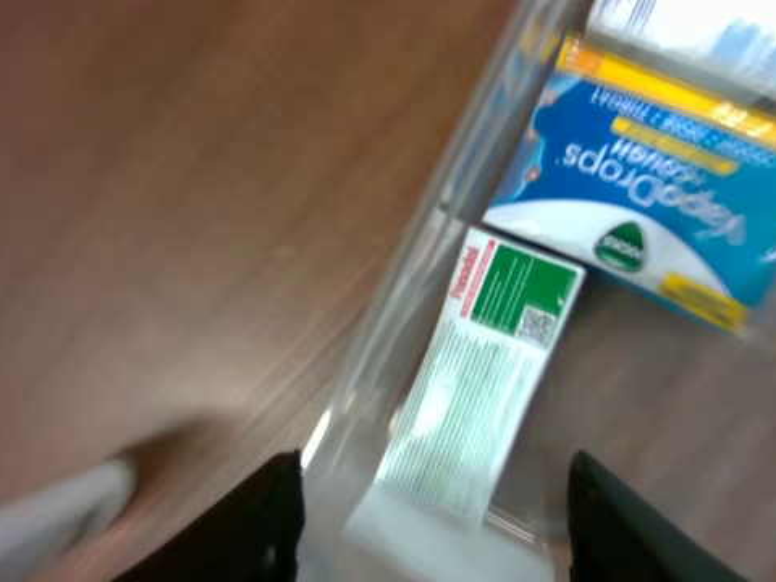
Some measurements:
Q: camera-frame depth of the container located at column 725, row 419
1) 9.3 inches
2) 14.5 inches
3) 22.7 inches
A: 1) 9.3 inches
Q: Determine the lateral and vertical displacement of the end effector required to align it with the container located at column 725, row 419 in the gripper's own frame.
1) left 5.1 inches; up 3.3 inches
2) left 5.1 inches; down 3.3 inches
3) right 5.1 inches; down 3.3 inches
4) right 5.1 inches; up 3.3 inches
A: 3) right 5.1 inches; down 3.3 inches
